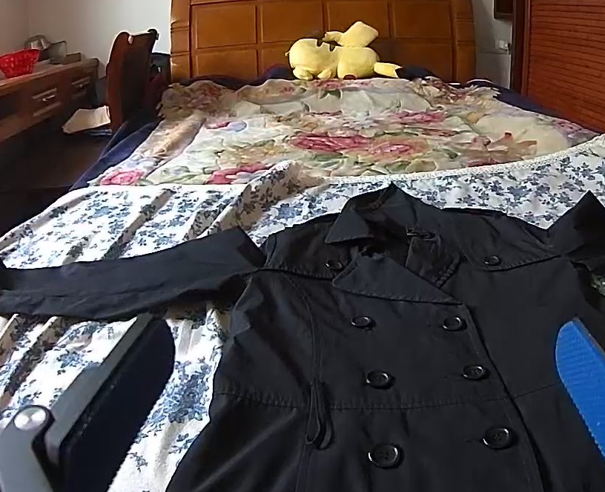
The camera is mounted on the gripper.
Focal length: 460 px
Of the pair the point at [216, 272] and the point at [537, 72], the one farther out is the point at [537, 72].
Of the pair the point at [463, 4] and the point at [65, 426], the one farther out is the point at [463, 4].
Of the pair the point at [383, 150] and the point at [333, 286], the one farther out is the point at [383, 150].
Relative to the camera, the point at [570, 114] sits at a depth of 139.3 cm.
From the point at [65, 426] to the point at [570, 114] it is 173.3 cm.
